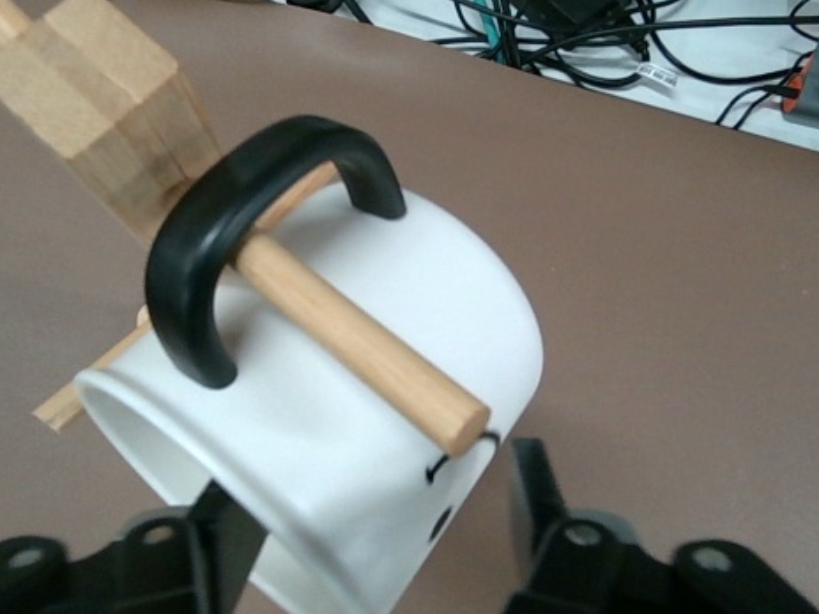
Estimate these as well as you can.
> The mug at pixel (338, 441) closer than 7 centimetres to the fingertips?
yes
